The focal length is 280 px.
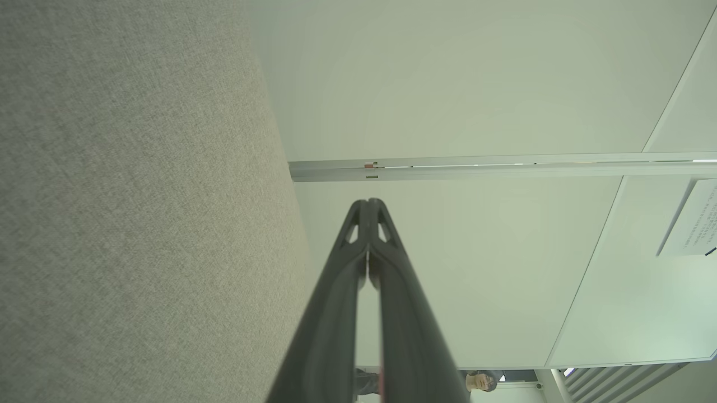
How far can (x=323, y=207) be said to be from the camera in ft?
2.910

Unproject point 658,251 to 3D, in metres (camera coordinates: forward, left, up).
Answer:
(0.824, -0.955, -0.188)

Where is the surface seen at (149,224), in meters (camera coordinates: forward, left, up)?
(0.168, 0.133, -0.020)

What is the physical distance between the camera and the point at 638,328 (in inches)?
39.67

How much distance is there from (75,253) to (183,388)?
134mm

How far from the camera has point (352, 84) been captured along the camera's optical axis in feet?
2.149

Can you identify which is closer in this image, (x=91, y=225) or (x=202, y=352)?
(x=91, y=225)

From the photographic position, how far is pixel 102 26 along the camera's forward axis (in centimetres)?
13.8

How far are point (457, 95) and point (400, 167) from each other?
23.4 centimetres

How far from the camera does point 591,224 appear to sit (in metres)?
0.810

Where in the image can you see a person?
(482,382)

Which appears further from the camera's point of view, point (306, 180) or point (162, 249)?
point (306, 180)

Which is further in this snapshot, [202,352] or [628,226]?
[628,226]

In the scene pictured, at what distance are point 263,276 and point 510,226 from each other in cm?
78.5

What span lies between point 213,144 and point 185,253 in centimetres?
9.3

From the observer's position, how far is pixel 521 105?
0.642 meters

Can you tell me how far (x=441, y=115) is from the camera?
0.675 meters

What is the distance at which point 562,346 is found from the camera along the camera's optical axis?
1123 mm
